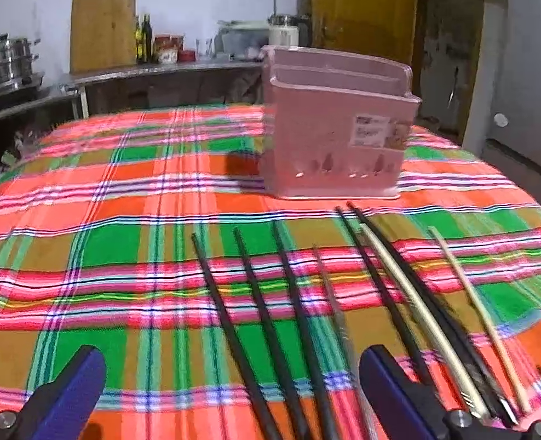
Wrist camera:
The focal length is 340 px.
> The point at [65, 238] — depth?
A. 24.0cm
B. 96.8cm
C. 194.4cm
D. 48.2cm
A
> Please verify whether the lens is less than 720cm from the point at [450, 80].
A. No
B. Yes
B
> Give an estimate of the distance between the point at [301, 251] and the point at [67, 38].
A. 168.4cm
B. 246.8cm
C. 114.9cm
A
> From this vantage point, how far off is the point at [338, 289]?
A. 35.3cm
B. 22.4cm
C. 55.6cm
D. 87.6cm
B
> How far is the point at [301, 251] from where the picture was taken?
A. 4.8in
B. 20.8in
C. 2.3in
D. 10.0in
D
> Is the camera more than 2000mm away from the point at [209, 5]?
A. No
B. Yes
A
